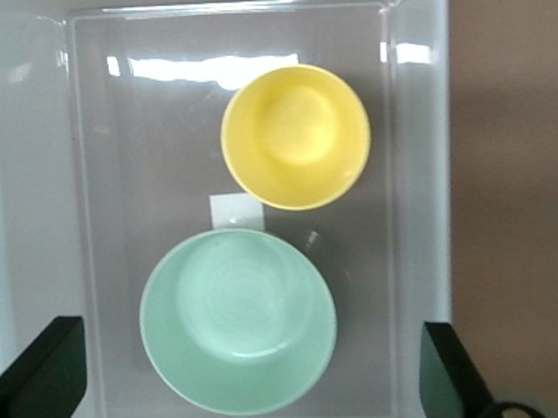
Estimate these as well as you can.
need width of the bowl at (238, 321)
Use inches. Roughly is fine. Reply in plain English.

The true width of the bowl at (238, 321) is 5 inches.

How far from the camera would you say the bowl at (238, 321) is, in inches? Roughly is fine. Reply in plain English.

In camera coordinates, the bowl at (238, 321) has a depth of 16 inches.

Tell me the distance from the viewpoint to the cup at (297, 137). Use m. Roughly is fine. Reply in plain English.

The z-distance from the camera to the cup at (297, 137) is 0.38 meters.

